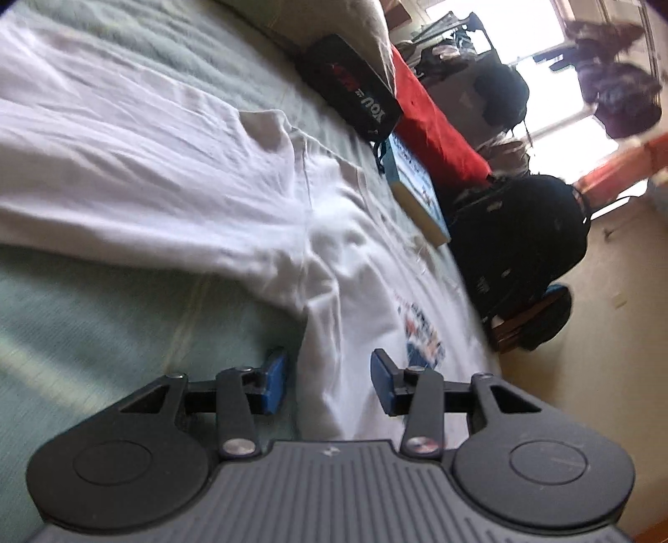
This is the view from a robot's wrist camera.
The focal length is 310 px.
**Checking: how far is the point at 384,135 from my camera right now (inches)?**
19.2 inches.

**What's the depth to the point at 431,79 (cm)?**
141.6 centimetres.

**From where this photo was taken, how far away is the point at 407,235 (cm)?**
43.2 centimetres.

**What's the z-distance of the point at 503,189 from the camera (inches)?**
27.0 inches.

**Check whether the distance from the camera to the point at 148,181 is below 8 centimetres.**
No.

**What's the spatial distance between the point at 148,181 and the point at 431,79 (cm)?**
182.3 centimetres.

